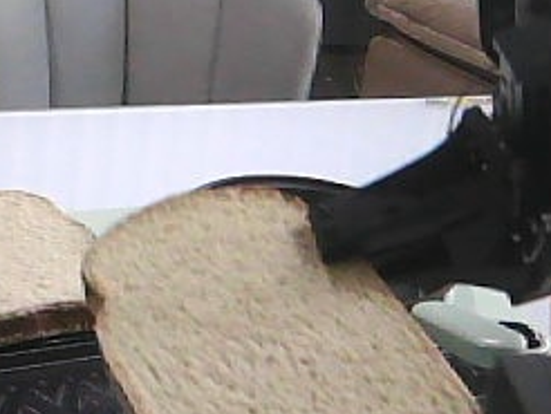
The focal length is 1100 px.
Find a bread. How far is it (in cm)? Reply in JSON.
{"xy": [294, 397], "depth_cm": 34.1}
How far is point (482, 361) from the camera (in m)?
0.498
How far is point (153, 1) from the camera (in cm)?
151.0
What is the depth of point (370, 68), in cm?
209.9
